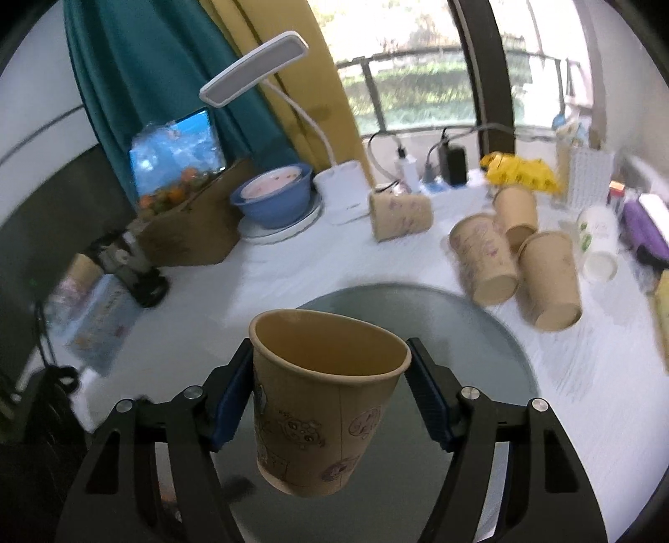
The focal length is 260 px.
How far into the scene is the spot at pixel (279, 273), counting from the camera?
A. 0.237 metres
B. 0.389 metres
B
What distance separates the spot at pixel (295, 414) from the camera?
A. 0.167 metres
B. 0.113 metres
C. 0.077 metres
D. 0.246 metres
C
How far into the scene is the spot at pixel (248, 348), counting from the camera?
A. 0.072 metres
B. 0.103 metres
B
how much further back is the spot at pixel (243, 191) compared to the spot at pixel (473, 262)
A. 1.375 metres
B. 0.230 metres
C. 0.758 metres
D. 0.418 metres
B
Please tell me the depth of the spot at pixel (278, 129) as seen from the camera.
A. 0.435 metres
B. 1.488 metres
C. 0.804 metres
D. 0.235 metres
A
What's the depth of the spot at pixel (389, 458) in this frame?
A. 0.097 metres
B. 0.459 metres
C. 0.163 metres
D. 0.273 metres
C
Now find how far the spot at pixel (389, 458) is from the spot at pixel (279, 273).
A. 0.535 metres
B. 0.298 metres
B
